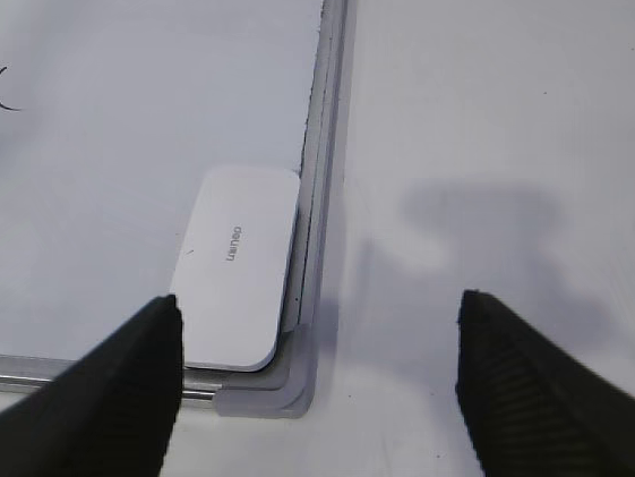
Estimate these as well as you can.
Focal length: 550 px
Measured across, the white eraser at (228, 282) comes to 60 millimetres.
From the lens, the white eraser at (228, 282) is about 297 millimetres away.
